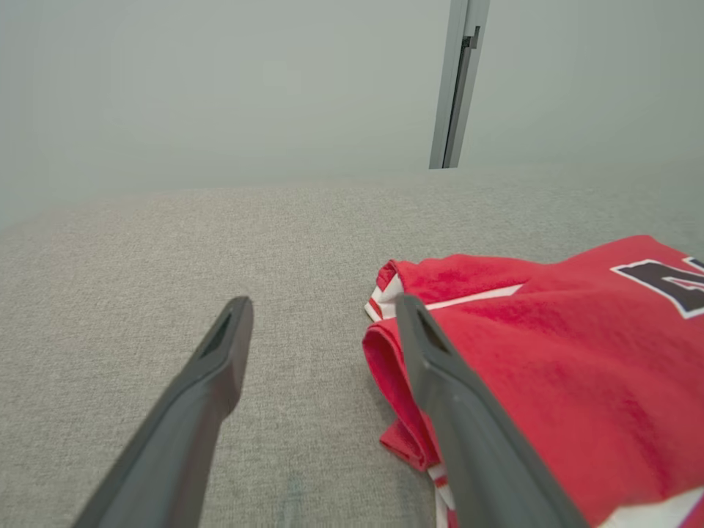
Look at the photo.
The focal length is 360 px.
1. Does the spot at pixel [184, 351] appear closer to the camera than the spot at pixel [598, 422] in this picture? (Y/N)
N
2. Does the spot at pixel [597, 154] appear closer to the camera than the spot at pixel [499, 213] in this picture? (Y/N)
N
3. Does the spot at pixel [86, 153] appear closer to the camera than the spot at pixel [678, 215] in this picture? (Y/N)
N
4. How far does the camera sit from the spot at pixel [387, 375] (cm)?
16.4
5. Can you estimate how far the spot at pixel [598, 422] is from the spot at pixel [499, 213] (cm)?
22.0
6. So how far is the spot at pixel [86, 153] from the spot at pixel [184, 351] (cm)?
63.5
